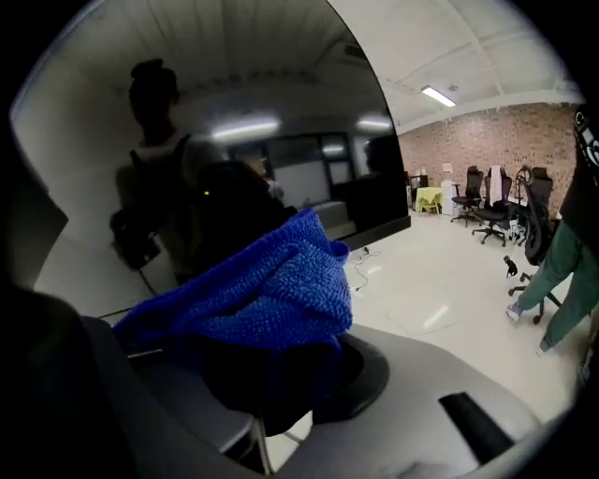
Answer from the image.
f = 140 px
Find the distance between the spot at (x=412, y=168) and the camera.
131.6 inches.
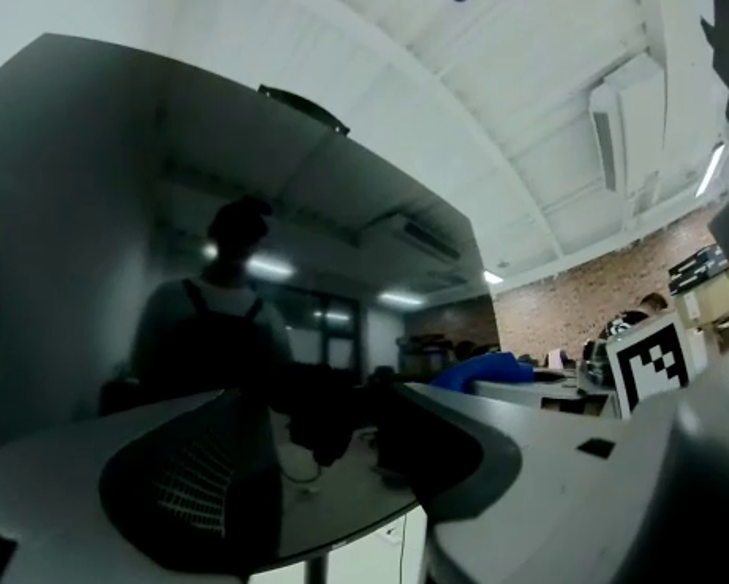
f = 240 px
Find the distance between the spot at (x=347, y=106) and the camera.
55.2 inches.
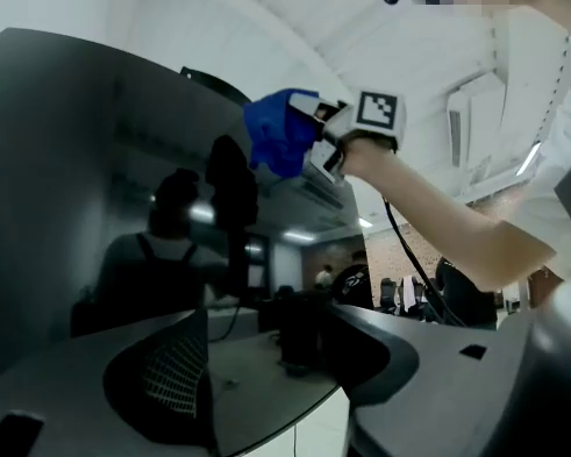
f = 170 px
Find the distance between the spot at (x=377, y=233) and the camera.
186.9 inches.
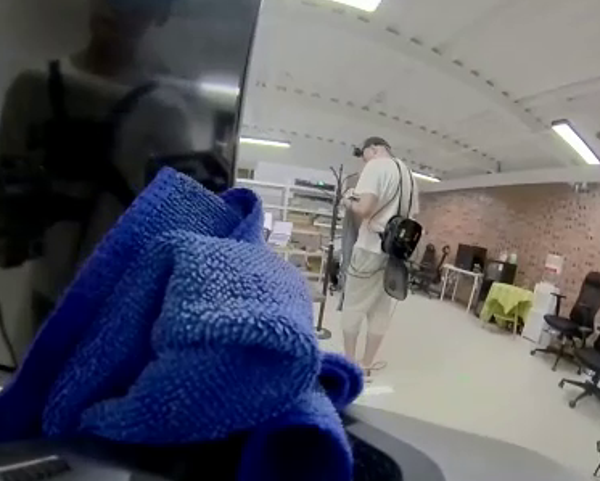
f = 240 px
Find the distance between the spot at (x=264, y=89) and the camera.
118.3 inches.
